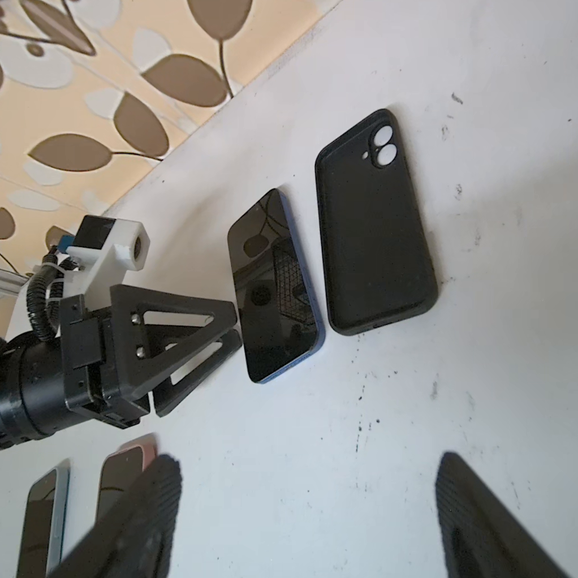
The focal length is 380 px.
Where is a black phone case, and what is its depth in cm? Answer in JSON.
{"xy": [376, 258], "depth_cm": 25.0}
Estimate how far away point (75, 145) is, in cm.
55.8
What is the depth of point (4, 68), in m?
0.458
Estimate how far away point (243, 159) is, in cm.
40.8
